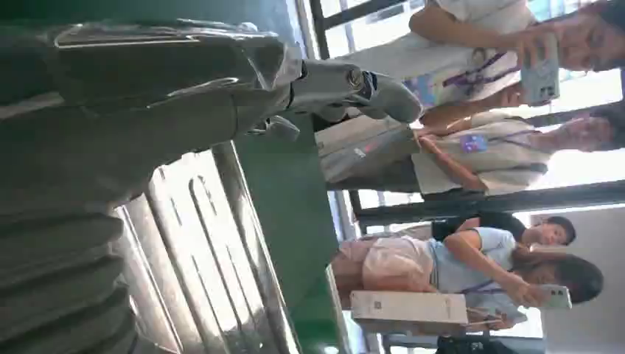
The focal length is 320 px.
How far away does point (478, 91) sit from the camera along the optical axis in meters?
0.934

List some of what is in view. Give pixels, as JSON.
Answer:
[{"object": "tray", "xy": [199, 250]}]

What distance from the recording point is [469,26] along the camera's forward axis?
2.836 ft

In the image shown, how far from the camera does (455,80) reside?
930mm

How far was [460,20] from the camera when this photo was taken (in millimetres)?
872

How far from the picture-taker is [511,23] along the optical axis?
0.867m

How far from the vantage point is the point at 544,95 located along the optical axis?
30.20 inches
